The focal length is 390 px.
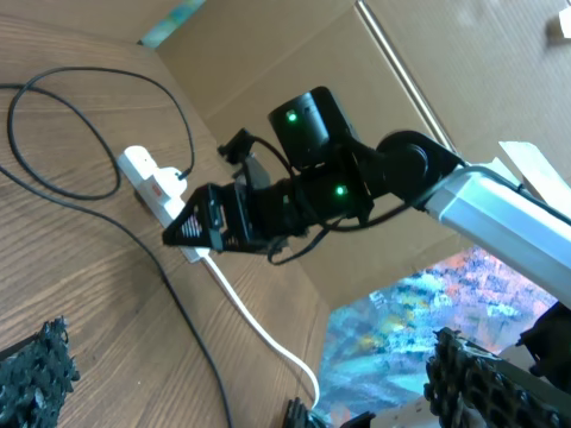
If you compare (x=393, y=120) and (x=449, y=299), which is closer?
(x=393, y=120)

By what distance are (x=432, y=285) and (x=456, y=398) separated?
0.95 metres

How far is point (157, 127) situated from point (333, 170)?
49.1 centimetres

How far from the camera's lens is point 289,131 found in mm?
374

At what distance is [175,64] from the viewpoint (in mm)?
946

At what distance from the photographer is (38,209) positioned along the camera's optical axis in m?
0.41

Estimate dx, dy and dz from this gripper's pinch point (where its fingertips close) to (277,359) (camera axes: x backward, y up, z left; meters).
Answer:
(-0.582, -0.222, 0.006)

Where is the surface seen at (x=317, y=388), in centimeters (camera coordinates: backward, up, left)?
(-73.7, -33.1, -5.9)

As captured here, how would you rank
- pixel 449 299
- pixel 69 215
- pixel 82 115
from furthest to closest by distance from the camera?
pixel 449 299 > pixel 82 115 > pixel 69 215

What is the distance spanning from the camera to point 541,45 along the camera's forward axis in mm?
779

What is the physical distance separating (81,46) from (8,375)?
2.423ft

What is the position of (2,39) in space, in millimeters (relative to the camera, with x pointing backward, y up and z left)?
(-500, 241, 390)

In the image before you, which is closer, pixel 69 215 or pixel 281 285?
pixel 69 215

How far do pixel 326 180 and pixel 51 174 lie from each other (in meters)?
0.34

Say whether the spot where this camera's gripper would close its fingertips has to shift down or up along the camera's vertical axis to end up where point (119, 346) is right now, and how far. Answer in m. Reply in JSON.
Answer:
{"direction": "down", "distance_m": 0.115}

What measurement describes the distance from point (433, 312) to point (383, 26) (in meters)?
0.68

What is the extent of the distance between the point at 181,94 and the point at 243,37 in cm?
20.0

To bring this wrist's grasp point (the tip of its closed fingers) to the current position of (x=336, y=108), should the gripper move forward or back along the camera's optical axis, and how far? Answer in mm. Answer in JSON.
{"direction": "forward", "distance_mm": 273}

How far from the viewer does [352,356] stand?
1.07 m

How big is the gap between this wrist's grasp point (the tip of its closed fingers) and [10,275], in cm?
36.4

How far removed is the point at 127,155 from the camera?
1.867 feet

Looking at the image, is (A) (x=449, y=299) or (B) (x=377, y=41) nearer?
(B) (x=377, y=41)

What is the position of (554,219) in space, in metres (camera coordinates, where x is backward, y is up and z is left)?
(-0.344, -0.005, -0.228)

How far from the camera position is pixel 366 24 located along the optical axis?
2.694ft

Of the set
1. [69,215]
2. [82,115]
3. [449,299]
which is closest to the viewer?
[69,215]

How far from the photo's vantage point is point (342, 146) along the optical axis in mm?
372

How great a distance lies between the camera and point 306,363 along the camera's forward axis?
2.478 feet
